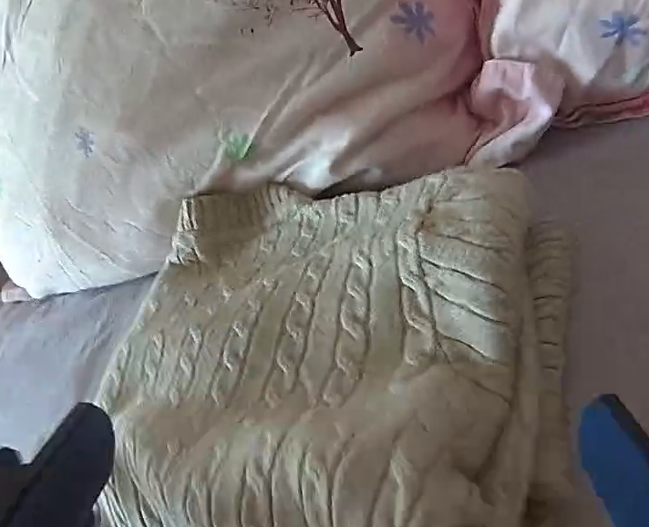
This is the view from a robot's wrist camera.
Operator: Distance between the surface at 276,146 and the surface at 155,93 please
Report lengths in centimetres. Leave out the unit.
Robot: 8.6
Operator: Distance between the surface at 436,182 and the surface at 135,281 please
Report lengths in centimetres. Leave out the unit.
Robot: 29.5
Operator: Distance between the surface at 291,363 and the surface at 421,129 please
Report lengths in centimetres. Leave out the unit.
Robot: 16.9
